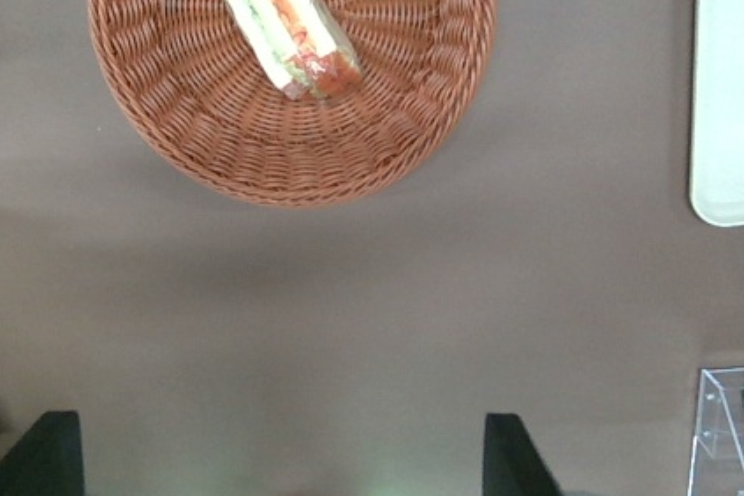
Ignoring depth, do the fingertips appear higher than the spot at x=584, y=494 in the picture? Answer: Yes.
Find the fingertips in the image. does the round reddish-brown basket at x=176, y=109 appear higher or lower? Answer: In the image, the round reddish-brown basket at x=176, y=109 appears higher than the fingertips.
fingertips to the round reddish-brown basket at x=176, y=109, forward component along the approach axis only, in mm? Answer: The round reddish-brown basket: 394 millimetres.
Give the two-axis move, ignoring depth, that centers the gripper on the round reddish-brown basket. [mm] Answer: 114 millimetres to the left and 63 millimetres up in the gripper's own frame.
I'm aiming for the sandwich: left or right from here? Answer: From what I can see, left.
